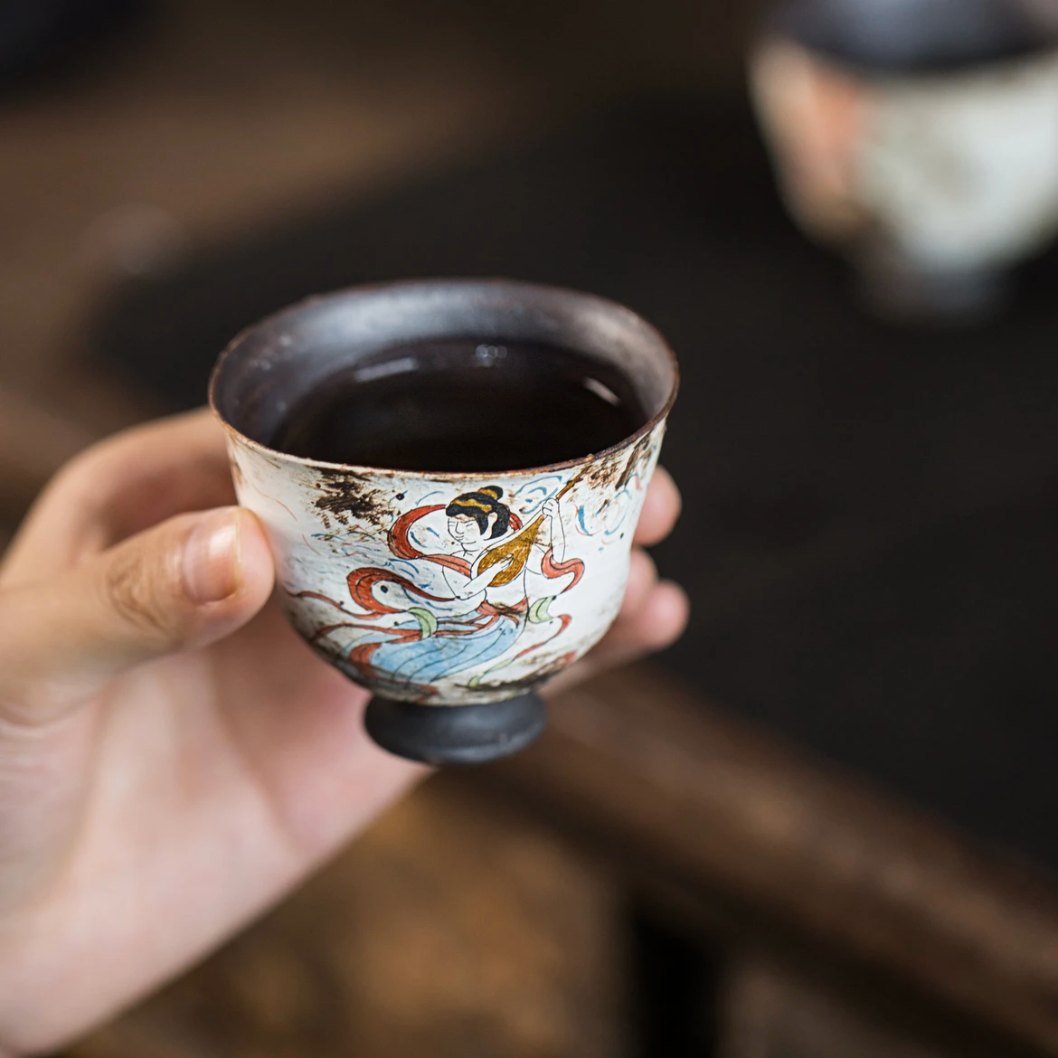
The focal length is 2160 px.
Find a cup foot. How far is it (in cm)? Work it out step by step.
Position in the image: (455, 728)
Endpoints: (368, 730), (543, 726)
Size in pixels = √((543 − 368)² + (730 − 726)²) = 175 px
Actual size ≈ 2.7 cm
Distance from the camera = focal length × actual size / size in pixels = 2160 × 2.7 / 175 = 33.3 cm
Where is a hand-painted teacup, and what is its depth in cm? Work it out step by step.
Position in the image: (442, 534)
Endpoints: (392, 285), (497, 754)
Size in pixels = √((497 − 392)² + (754 − 285)²) = 481 px
Actual size ≈ 7.0 cm
Distance from the camera = focal length × actual size / size in pixels = 2160 × 7.0 / 481 = 31.4 cm
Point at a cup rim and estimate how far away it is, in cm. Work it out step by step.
Position in the image: (466, 284)
Endpoints: (209, 385), (678, 369)
Size in pixels = √((678 − 209)² + (385 − 369)²) = 469 px
Actual size ≈ 7.0 cm
Distance from the camera = focal length × actual size / size in pixels = 2160 × 7.0 / 469 = 32.2 cm
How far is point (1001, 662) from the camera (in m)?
0.406
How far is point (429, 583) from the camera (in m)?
0.302
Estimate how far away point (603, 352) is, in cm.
33.4
